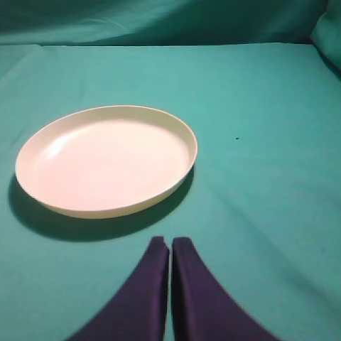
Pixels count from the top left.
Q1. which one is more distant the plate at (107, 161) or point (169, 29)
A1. point (169, 29)

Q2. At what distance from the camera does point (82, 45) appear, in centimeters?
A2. 69 cm

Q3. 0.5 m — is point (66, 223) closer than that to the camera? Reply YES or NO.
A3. YES

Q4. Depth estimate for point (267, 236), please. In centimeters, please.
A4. 30 cm

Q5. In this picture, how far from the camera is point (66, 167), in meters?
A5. 0.38 m

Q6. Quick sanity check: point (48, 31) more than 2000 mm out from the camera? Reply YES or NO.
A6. NO

